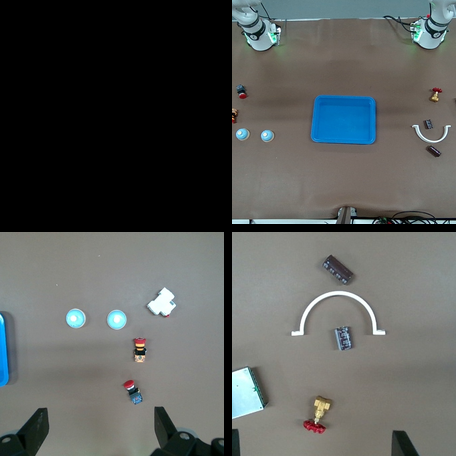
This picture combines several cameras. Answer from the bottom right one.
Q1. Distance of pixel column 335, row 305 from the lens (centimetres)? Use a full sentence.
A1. From the viewpoint of this photo, pixel column 335, row 305 is 56.2 cm away.

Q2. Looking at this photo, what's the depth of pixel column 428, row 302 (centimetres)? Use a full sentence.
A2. The picture puts pixel column 428, row 302 at a depth of 56.7 cm.

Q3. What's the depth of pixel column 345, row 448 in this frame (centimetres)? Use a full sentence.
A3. The distance between the lens and pixel column 345, row 448 is 61.0 cm.

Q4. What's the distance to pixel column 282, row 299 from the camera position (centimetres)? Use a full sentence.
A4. By my estimate, pixel column 282, row 299 is 55.7 cm from the camera.

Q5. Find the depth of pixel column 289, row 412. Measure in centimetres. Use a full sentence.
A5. The distance from the camera to pixel column 289, row 412 comes out to 59.4 cm.

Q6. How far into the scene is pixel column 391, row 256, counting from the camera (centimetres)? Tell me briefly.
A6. The camera depth at pixel column 391, row 256 is 55.1 cm.

